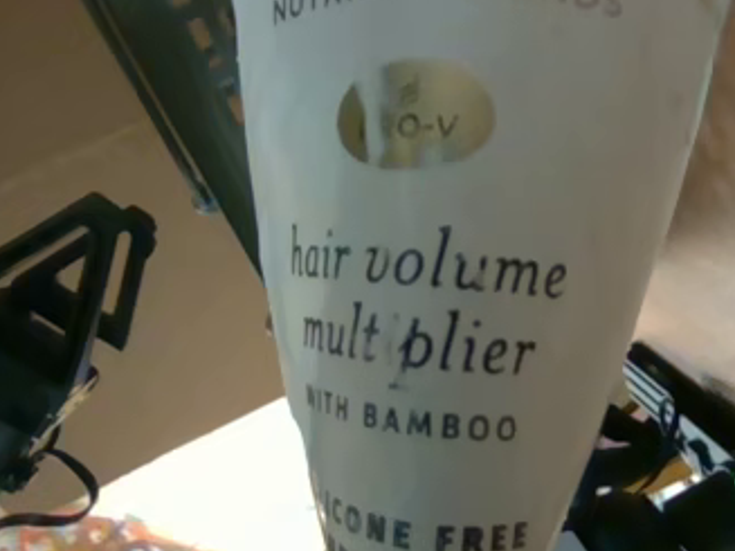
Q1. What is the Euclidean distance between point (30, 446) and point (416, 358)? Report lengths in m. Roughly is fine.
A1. around 0.32 m

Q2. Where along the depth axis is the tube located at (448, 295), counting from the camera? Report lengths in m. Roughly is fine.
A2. around 0.06 m

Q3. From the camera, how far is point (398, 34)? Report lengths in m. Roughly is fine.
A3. around 0.06 m

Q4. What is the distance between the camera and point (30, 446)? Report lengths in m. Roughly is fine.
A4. around 0.33 m

